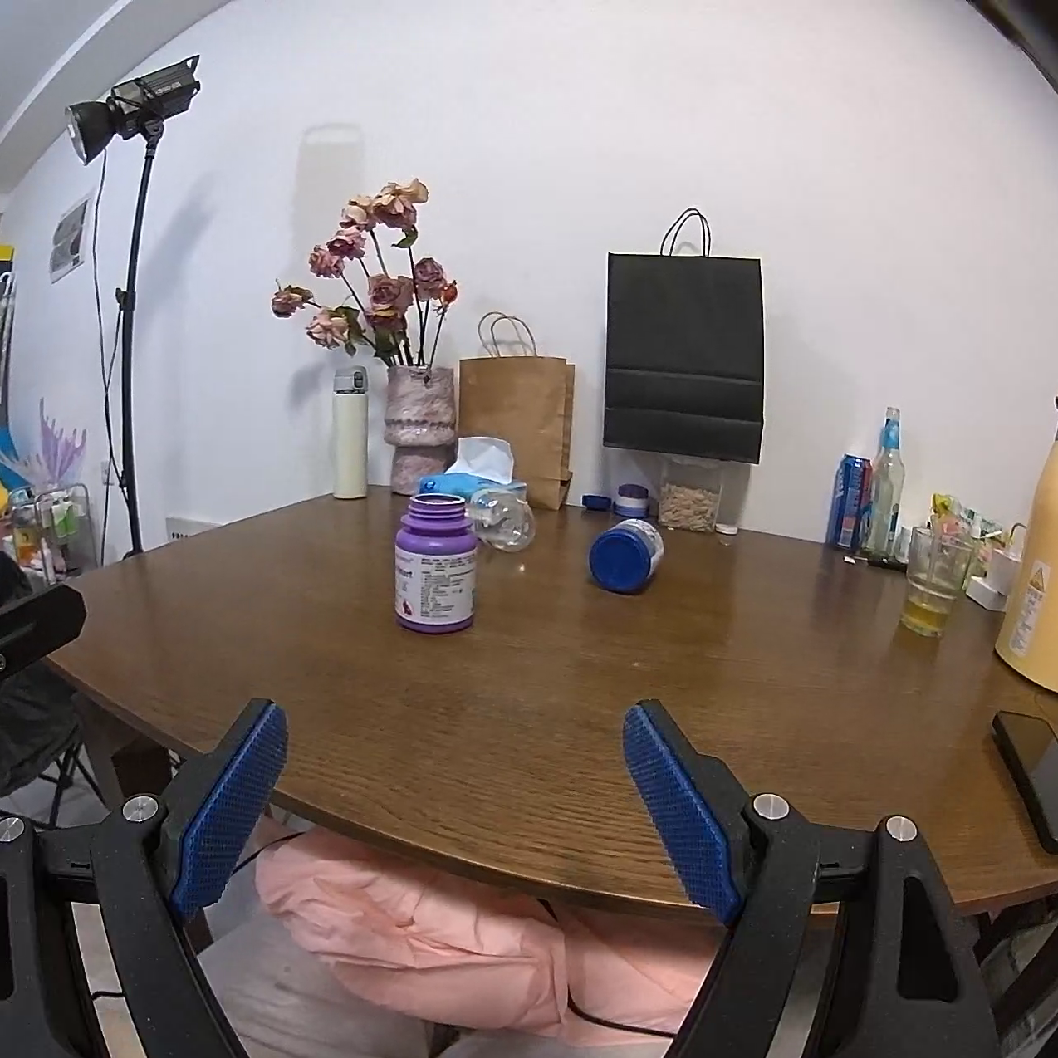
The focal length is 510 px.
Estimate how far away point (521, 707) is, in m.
0.30
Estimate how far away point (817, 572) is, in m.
0.58
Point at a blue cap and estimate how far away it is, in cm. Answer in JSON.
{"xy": [618, 556], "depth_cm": 48.8}
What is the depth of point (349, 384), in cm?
83.3
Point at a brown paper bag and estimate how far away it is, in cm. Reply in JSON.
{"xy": [516, 399], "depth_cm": 86.4}
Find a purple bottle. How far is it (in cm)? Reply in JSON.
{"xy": [433, 545], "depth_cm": 37.1}
